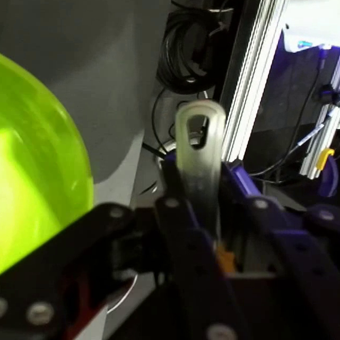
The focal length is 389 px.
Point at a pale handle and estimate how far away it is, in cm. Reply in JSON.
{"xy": [197, 154], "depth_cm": 15.4}
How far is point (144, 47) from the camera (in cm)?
30.2
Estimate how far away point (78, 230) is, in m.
0.111
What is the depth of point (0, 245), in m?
0.247
